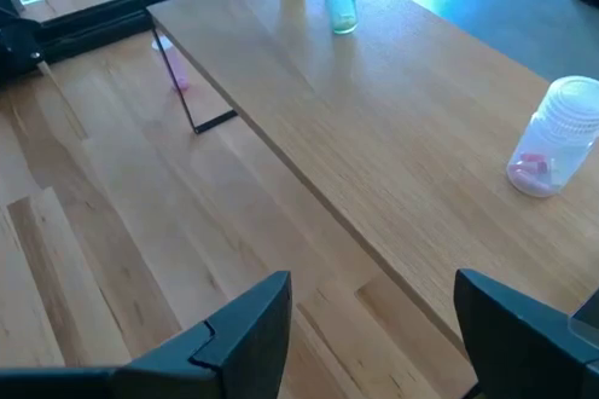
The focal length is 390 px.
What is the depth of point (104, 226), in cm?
38.6
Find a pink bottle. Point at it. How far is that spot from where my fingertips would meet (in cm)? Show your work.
Where the fingertips would meet: pixel (381, 285), depth ≈ 10.9 cm
Pink bottle: pixel (562, 137), depth ≈ 20.0 cm
Ahead = object depth - fingertip depth = 20.0 - 10.9 = 9.1 cm
Right of the fingertips ≈ 10.2 cm
Down from the fingertips ≈ -6.0 cm
Total distance = sqrt(ahead^2 + right^2 + down^2) = sqrt(9.1^2 + 10.2^2 + (-6.0)^2) = 14.9 cm
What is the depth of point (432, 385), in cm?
30.8
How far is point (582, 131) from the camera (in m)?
0.194
